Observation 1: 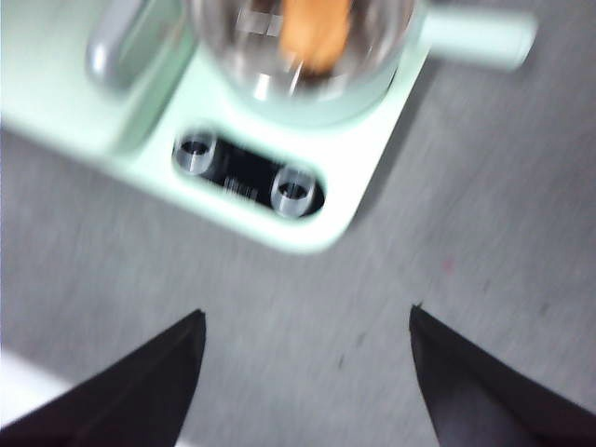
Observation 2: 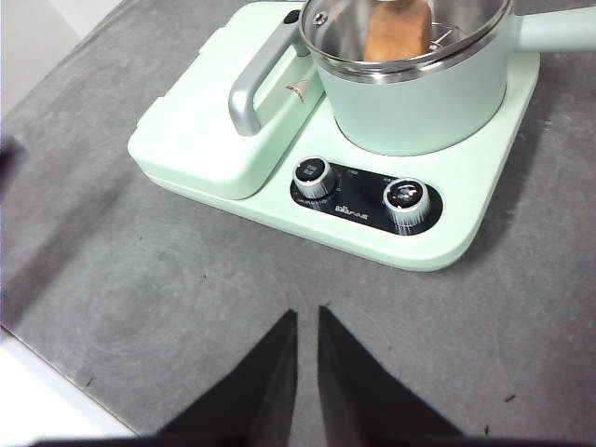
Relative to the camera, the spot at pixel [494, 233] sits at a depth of 356 millimeters.
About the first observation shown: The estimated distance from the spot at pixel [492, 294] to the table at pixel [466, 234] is 59 millimeters.
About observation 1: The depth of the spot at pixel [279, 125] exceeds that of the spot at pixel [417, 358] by 224 millimeters.
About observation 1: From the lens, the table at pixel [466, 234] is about 390 millimeters away.
